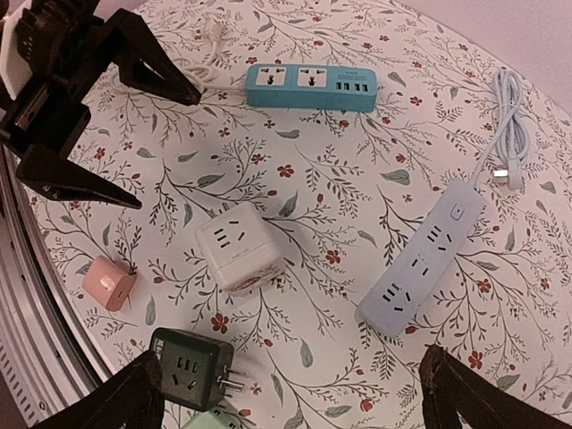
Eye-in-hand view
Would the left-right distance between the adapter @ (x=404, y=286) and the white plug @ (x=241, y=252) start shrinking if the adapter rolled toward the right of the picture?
no

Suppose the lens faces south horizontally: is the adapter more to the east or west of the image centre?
west

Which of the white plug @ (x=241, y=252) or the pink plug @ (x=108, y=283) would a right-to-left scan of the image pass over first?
the white plug

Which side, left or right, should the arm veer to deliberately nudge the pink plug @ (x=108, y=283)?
left

